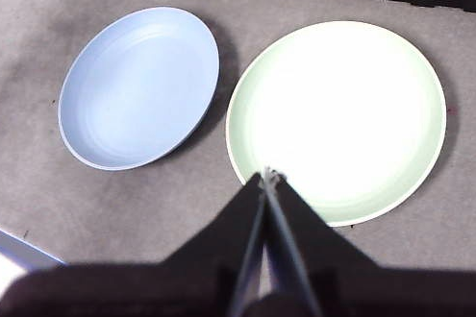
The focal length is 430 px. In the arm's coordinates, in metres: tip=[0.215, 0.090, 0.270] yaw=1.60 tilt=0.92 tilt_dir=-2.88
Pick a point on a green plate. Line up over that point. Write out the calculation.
Green plate: pixel (338, 116)
Where the gripper would land: (358, 282)
Gap right in the image ≈ -0.005 m
Gap up in the image ≈ 0.147 m
Image right, in the arm's axes = (cos(yaw), sin(yaw)) = (cos(1.60), sin(1.60)) = (-0.029, 1.000)
Image up, in the arm's axes = (-sin(yaw), cos(yaw)) = (-1.000, -0.029)
Move = gap right × image right + gap up × image up = -0.005 × (-0.029, 1.000) + 0.147 × (-1.000, -0.029) = (-0.147, -0.009) m
Goal = tip + move = (0.215, 0.090) + (-0.147, -0.009) = (0.068, 0.081) m
Distance to move = √((-0.147)² + (-0.009)²) = 0.147 m
Lined up before the move (within 0.02 m)? 0.147 ≥ 0.02, so no
